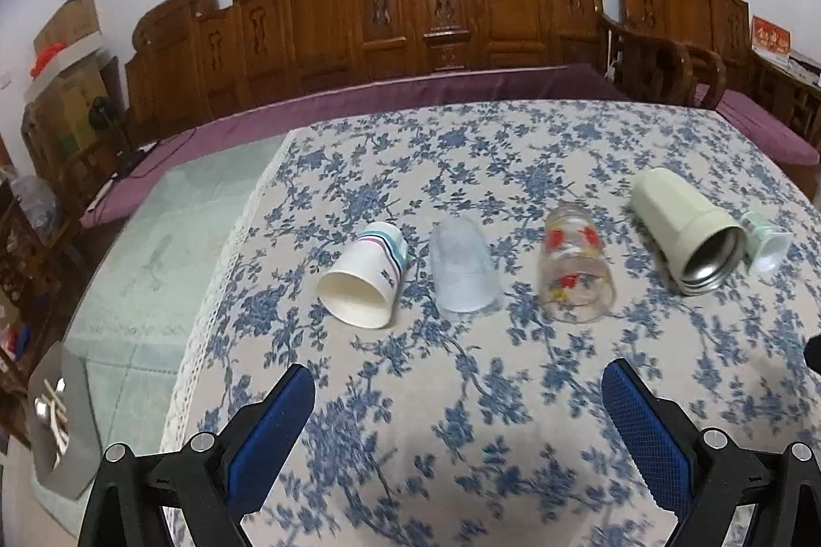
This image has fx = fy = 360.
Input: Okay, and how long is the white paper cup at x=357, y=290, in centimeters?
Output: It measures roughly 9.9 cm.
Input: If I'm looking through this camera, how far away is the white paper cup at x=357, y=290, in centimeters?
Output: Somewhere near 29.9 cm.
Input: Tell me how wide the white paper cup at x=357, y=290 is. Answer in centimeters.
Output: 6.0 cm, roughly.
